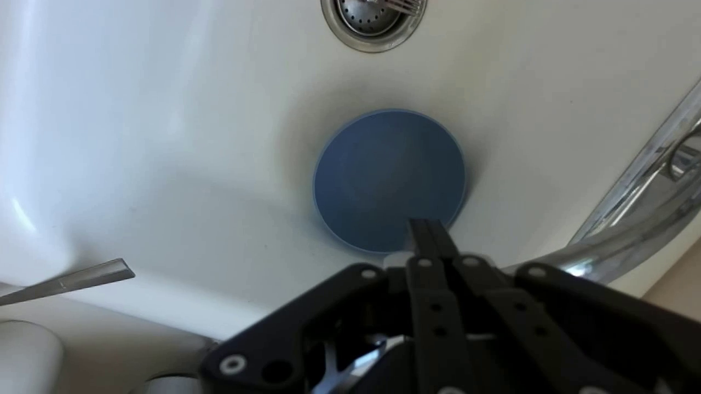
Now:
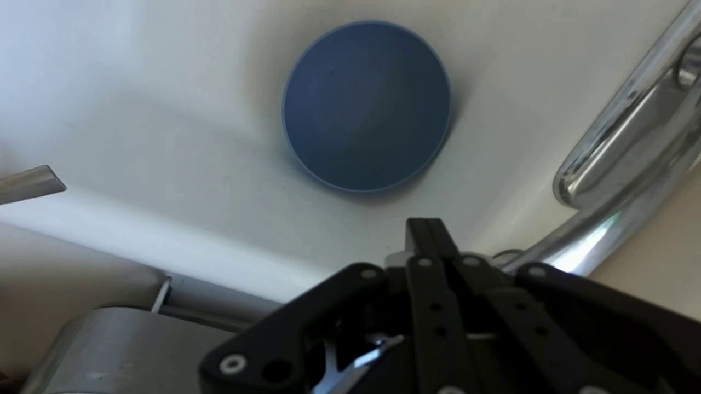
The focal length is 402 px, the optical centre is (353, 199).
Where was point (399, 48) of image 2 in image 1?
[417, 128]
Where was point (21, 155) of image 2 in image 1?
[97, 246]
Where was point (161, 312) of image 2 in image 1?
hidden
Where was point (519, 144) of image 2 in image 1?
[531, 217]
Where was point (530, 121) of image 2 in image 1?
[541, 196]
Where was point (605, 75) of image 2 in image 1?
[606, 161]
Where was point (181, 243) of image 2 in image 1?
[227, 317]
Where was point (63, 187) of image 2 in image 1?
[133, 275]
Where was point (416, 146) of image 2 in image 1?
[436, 211]
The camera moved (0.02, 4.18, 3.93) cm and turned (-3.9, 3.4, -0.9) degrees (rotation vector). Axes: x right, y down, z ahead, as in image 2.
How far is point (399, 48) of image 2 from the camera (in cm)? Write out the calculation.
In image 1: (417, 128)
Lens distortion: small
Without the rotation = (417, 128) rotated by (3.9, -3.4, 0.9) degrees = (395, 101)
Disparity in y = 101 − 48 = 53 px
Pixels from centre = 101 − 199 = -98 px
Depth = (focal length × move down − pixels from centre × move ahead) ÷ disparity = (402 × 4.18 − (-98) × 3.93) ÷ 53 = (1680.36 − (-385.14)) ÷ 53 = 2065.5 ÷ 53 = 39.0 cm
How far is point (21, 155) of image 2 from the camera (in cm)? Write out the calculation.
In image 1: (97, 246)
Lens distortion: small
Without the rotation = (97, 246) rotated by (3.9, -3.4, 0.9) degrees = (63, 215)
Disparity in y = 215 − 155 = 60 px
Pixels from centre = 215 − 199 = 16 px
Depth = (focal length × move down − pixels from centre × move ahead) ÷ disparity = (402 × 4.18 − 16 × 3.93) ÷ 60 = (1680.36 − 62.88) ÷ 60 = 1617.48 ÷ 60 = 27.0 cm
